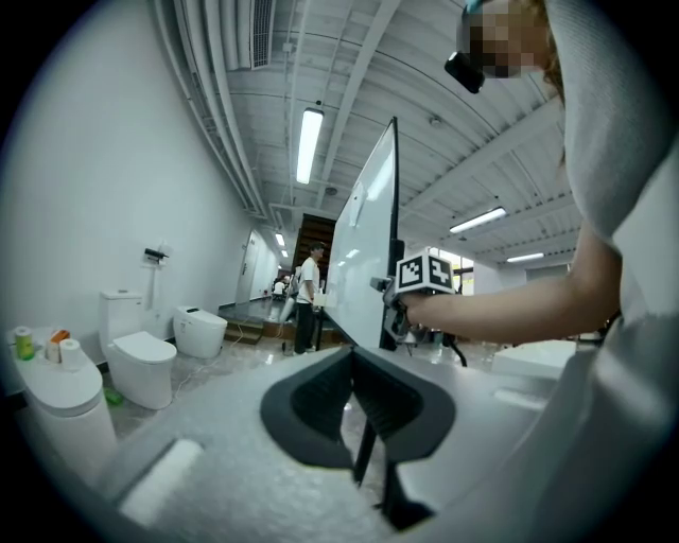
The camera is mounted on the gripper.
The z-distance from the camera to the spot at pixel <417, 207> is two hundred fifty-seven centimetres.
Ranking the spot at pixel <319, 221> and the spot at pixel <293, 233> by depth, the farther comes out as the spot at pixel <293, 233>.
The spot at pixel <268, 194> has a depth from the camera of three hundred four centimetres.
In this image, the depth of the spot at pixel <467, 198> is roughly two hundred twenty-three centimetres.
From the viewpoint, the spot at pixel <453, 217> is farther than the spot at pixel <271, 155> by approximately ninety-seven centimetres.
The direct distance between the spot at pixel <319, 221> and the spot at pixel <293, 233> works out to one hundred ten centimetres.
